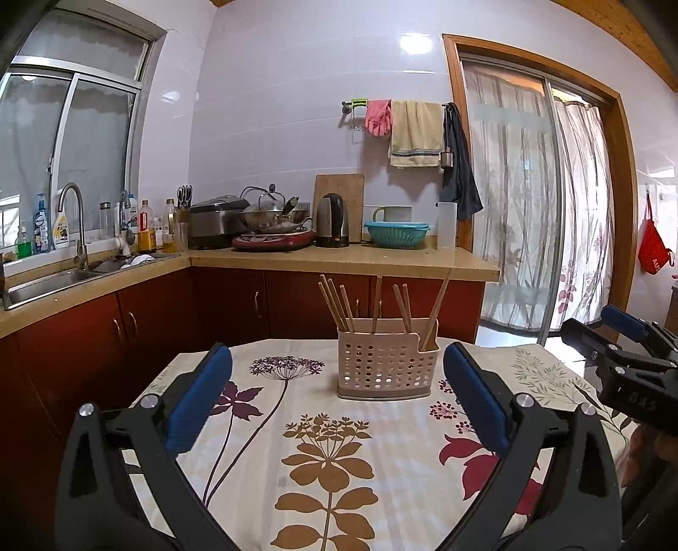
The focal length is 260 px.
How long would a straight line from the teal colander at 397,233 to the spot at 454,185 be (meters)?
Approximately 0.384 m

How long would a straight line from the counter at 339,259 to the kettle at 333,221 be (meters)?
Approximately 0.273 m

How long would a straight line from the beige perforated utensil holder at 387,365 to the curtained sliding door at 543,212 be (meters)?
Approximately 1.514 m

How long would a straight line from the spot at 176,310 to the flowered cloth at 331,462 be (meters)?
Approximately 0.842 m

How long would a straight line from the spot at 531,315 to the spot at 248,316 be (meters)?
Approximately 1.650 m

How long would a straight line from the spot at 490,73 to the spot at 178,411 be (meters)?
Approximately 2.031 m

